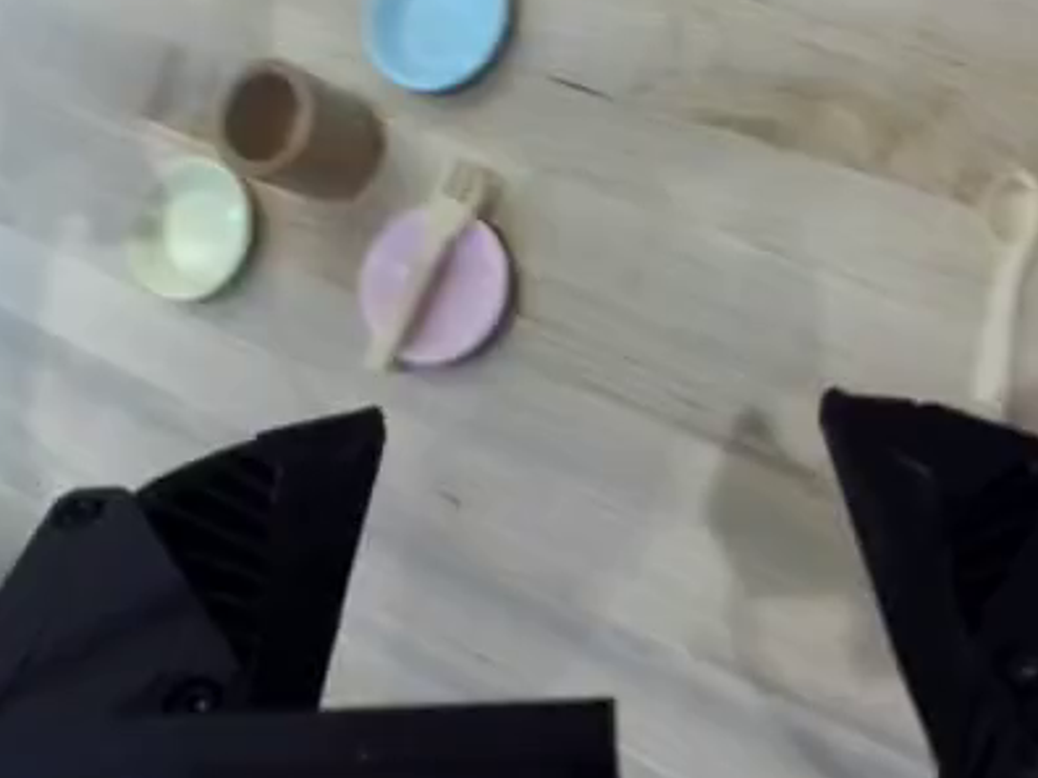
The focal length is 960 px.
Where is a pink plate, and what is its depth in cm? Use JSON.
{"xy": [467, 302], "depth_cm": 46.6}
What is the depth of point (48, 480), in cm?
55.3
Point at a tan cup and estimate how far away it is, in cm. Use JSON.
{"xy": [300, 134], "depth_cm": 44.7}
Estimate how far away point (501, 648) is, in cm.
45.5
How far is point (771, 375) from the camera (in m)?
0.424
